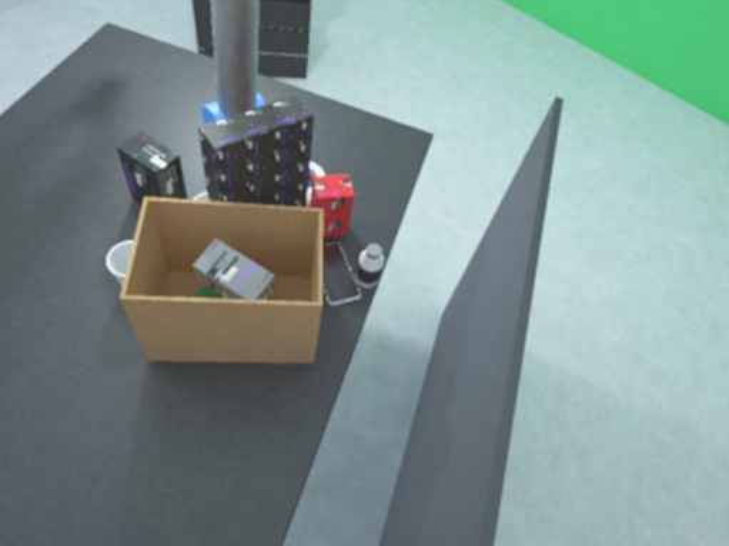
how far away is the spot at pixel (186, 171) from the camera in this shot 126.4cm
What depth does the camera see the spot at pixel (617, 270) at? 241.0cm
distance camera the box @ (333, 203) 112.5cm
